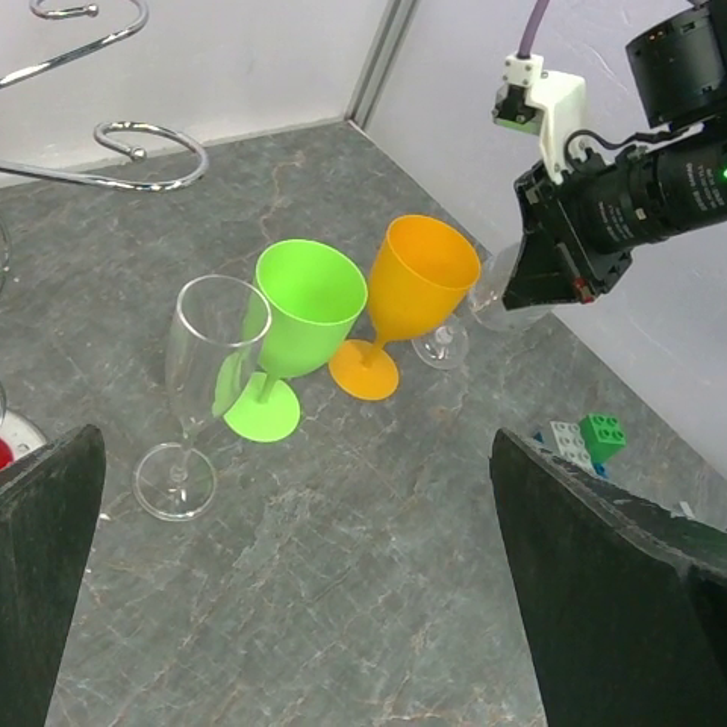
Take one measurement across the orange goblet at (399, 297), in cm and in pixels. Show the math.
True span ≈ 18.3 cm
Edges: (336, 382), (452, 228)
Span in the image = √((452 − 336)² + (382 − 228)²) = 193 px
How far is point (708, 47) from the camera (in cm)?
35.6
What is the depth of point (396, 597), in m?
0.522
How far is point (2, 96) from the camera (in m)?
0.630
